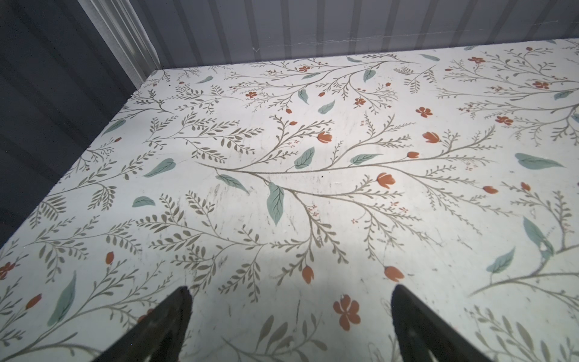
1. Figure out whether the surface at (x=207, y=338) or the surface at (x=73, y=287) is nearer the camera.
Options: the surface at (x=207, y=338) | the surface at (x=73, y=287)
the surface at (x=207, y=338)
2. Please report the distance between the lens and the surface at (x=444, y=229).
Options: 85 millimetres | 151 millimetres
151 millimetres
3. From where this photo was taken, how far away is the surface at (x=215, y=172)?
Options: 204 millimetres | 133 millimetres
204 millimetres
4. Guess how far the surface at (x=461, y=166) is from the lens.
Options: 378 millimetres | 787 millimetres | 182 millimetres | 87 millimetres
182 millimetres
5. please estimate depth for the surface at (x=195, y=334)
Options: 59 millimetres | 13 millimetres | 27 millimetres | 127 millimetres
127 millimetres
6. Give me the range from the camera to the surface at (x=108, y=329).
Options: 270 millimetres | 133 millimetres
133 millimetres
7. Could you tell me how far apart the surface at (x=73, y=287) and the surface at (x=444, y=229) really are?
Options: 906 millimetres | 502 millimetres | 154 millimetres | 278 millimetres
278 millimetres
